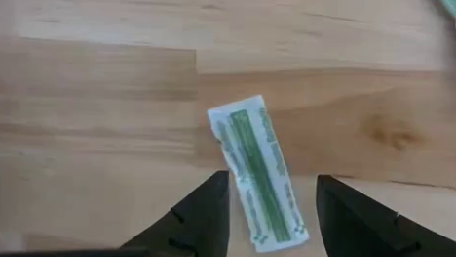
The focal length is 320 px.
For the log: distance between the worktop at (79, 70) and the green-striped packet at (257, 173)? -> The Euclidean distance from the worktop to the green-striped packet measures 7.5 centimeters.
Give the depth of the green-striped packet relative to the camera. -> The distance between the lens and the green-striped packet is 11.7 centimeters.
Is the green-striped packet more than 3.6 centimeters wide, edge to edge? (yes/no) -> no
